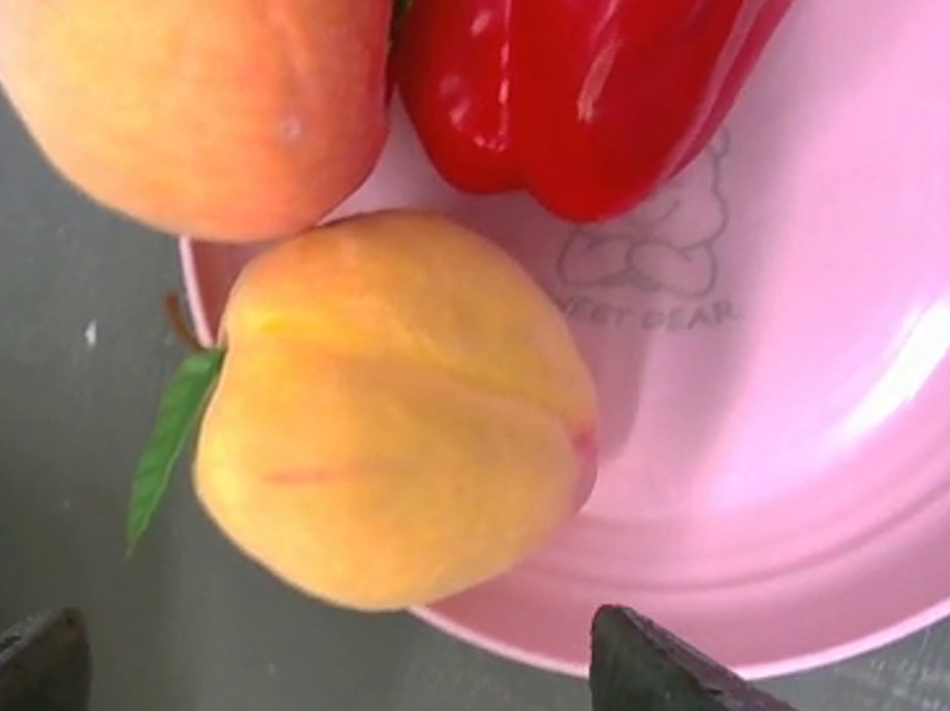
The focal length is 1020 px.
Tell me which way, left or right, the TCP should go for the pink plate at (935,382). right
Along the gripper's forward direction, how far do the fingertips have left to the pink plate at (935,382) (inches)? 2.7 in
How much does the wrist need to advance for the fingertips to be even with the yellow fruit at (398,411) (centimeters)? 4.0 cm
